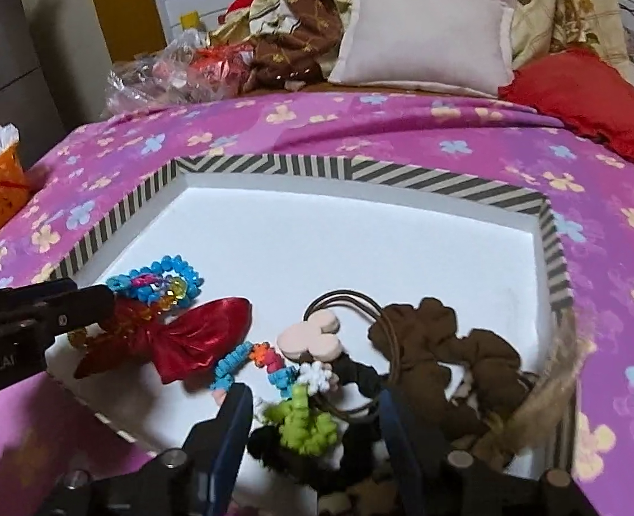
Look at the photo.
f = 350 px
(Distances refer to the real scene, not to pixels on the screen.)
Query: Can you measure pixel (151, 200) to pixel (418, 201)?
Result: Around 0.235 metres.
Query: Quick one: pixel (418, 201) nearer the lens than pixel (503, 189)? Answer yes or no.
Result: No.
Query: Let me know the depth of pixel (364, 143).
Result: Around 0.360 metres.
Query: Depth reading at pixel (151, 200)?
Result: Around 0.295 metres.
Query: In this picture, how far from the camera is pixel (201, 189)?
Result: Around 0.324 metres.
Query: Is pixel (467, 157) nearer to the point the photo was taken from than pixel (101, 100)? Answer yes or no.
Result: Yes.
